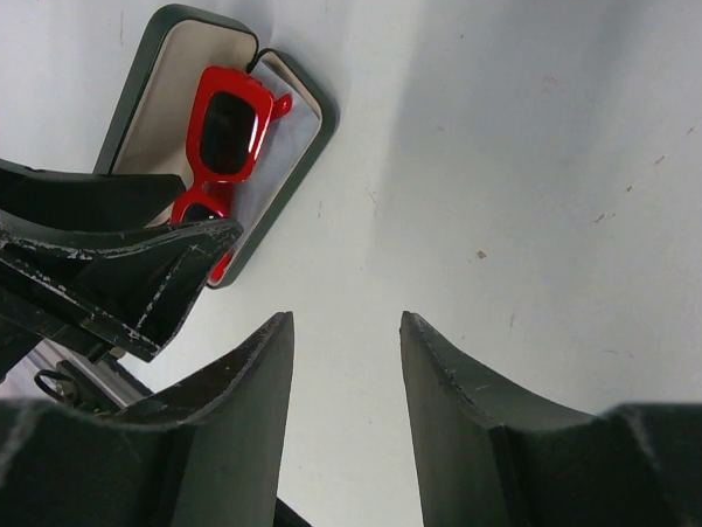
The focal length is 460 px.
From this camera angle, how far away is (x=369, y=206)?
0.865ft

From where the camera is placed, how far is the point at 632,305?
0.199m

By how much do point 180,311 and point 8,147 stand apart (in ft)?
1.458

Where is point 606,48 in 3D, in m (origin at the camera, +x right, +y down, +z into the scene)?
(0.105, -0.088, 0.187)

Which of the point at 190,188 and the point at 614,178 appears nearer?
the point at 614,178

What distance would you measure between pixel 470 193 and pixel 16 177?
0.734ft

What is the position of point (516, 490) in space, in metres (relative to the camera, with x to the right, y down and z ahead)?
(0.020, 0.028, 0.056)

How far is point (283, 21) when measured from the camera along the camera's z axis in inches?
10.76

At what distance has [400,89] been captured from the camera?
9.47 inches

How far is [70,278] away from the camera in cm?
18.3

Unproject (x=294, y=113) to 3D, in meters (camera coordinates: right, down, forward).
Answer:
(-0.033, -0.088, 0.270)

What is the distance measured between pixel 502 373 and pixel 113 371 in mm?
411

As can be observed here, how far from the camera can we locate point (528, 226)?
0.217 metres

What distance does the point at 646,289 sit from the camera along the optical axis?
19.5cm

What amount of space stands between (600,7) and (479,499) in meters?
0.202

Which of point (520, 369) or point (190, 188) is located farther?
point (190, 188)

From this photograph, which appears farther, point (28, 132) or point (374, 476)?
point (28, 132)

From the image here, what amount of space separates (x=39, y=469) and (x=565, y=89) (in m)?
0.221

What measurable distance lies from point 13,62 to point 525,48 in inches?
20.53

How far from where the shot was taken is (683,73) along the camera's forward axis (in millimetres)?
175

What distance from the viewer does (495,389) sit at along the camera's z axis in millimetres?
84

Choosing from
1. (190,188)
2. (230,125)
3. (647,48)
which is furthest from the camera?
(190,188)

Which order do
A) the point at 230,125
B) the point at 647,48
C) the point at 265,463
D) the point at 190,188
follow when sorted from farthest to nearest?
the point at 190,188, the point at 230,125, the point at 647,48, the point at 265,463
